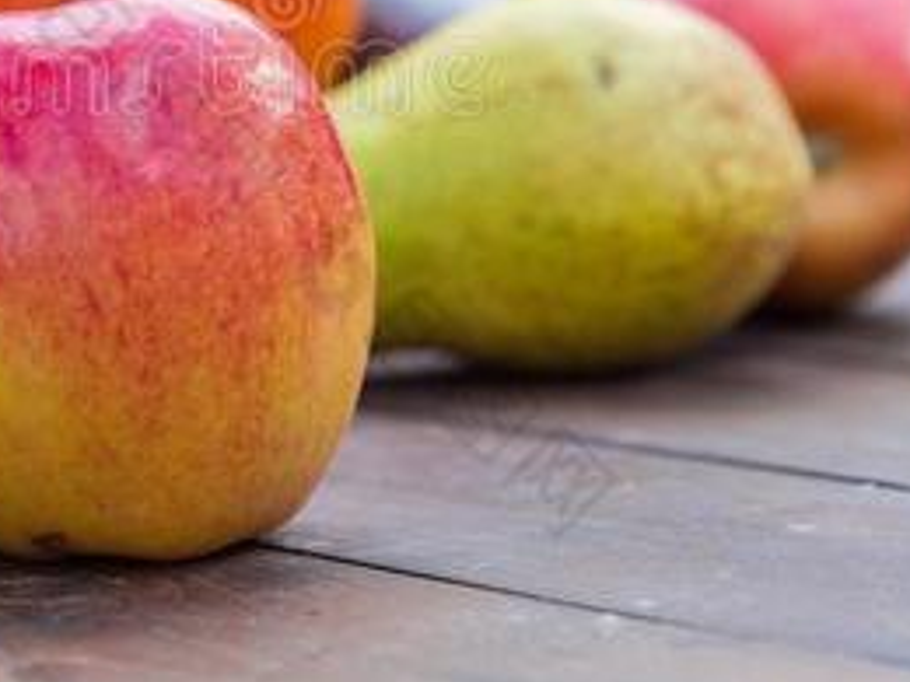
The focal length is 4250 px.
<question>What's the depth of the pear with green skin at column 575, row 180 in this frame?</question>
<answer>71.9 centimeters.</answer>
